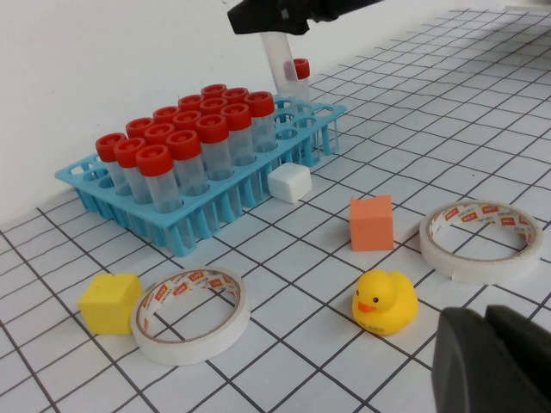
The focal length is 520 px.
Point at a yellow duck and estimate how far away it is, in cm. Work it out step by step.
Position in the image: (385, 305)
Edges: (353, 300), (418, 306)
Apparent size = √((418 − 353)² + (306 − 300)²) = 65 px
Physical size ≈ 4.9 cm
Depth = focal length × physical size ÷ apparent size = 520 × 4.9 ÷ 65 = 39.2 cm
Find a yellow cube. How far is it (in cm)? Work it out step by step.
Position in the image: (106, 305)
Edges: (110, 274), (110, 334)
Apparent size = 334 − 274 = 60 px
Physical size ≈ 4.8 cm
Depth = focal length × physical size ÷ apparent size = 520 × 4.8 ÷ 60 = 41.6 cm
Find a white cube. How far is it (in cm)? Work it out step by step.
Position in the image: (289, 182)
Edges: (268, 182), (312, 182)
Apparent size = 312 − 268 = 44 px
Physical size ≈ 4.8 cm
Depth = focal length × physical size ÷ apparent size = 520 × 4.8 ÷ 44 = 56.7 cm
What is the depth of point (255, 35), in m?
0.81
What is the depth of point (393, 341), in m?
0.39
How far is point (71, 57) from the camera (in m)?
0.62
